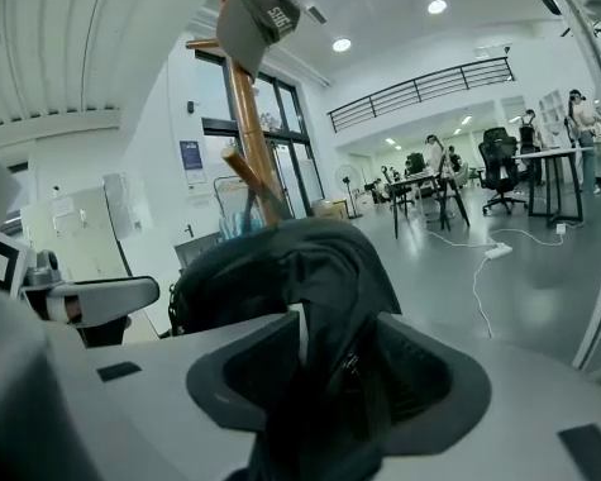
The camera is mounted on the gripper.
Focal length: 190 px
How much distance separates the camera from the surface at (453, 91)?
3.027 metres
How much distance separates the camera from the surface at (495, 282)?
0.880 metres
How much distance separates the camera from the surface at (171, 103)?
2.254 metres
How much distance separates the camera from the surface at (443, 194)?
1.899 metres
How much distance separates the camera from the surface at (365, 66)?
4.034 metres
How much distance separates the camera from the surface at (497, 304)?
0.737 metres
